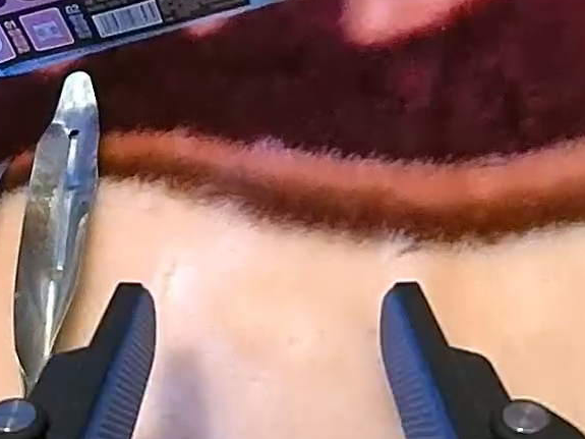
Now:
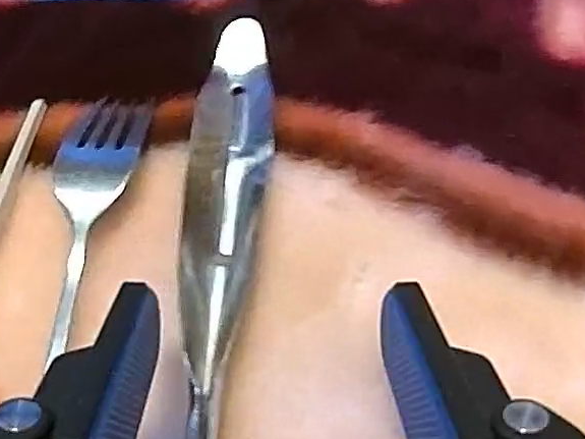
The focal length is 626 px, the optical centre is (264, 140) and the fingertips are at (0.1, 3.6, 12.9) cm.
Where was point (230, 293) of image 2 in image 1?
[60, 302]
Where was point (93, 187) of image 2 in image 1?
out of view
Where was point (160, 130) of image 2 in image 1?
[10, 179]
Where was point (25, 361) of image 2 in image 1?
out of view
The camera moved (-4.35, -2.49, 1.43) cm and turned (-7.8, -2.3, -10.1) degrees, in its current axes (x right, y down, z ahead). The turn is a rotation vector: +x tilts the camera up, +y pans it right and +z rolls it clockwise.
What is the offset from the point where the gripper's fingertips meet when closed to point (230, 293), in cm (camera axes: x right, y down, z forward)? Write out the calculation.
In image 1: (60, 302)
Lens distortion: too large to triangulate
Depth by eye ≈ 14.4 cm
Right of the camera = (x - centre x) × depth / focal length = (230 - 264) × 14.4 / 626 = -0.8 cm
Down from the camera = (y - centre y) × depth / focal length = (293 - 140) × 14.4 / 626 = 3.5 cm
From the fingertips = (right, down, depth) - fingertips = (-0.8, 3.5, 14.4) - (0.1, 3.6, 12.9) = (-0.9, -0.1, 1.5) cm
Between the fingers? maybe
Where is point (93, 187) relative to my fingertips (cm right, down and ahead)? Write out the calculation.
In image 1: out of view, so can't triangulate
Depth by eye ≈ 16.5 cm
Right of the camera = (x - centre x) × depth / focal length = (93 - 264) × 16.5 / 626 = -4.5 cm
Down from the camera = (y - centre y) × depth / focal length = (187 - 140) × 16.5 / 626 = 1.2 cm
From the fingertips = (right, down, depth) - fingertips = (-4.5, 1.2, 16.5) - (0.1, 3.6, 12.9) = (-4.6, -2.4, 3.6) cm
Between the fingers? no
